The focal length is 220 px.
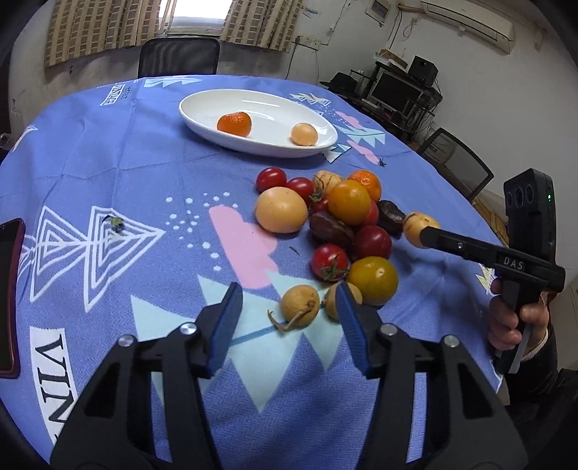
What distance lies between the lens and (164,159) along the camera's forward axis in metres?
0.218

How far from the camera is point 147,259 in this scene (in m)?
0.139

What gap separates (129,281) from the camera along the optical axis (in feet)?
0.400

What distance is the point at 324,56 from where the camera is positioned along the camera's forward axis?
1336mm

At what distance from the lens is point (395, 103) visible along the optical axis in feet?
4.777

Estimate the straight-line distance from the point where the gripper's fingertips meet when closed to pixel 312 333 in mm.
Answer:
40

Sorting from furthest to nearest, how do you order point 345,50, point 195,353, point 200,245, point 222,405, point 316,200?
point 345,50 > point 316,200 > point 200,245 > point 222,405 > point 195,353

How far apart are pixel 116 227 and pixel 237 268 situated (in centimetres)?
11.1

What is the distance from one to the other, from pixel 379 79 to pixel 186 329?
2.112 meters

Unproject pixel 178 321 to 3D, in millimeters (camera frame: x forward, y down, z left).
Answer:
(118, 58, 69)

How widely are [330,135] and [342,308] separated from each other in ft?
0.998

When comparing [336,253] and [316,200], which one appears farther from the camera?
[316,200]

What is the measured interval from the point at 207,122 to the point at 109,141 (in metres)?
0.155

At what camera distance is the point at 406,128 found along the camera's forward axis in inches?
47.54

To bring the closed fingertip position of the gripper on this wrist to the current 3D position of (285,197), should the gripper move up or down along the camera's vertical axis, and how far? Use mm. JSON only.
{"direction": "up", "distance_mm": 62}

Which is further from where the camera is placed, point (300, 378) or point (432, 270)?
point (432, 270)

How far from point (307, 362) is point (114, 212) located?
0.197m

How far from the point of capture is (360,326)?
0.081m

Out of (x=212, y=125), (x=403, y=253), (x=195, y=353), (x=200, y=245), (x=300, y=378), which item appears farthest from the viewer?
(x=212, y=125)

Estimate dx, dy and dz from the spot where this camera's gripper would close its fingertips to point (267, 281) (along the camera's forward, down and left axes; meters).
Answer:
(0.031, 0.004, 0.016)

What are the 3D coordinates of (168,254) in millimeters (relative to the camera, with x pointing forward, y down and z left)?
(149, 19, 91)

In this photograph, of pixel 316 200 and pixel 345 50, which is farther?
pixel 345 50

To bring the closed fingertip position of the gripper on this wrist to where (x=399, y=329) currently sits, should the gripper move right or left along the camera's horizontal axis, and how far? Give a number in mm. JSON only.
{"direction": "right", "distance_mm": 44}

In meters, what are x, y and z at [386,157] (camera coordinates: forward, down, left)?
(0.425, -0.153, -0.209)

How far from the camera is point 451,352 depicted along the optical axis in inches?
2.19

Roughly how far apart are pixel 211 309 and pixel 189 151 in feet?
0.708

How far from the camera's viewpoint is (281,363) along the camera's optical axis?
4.69 inches
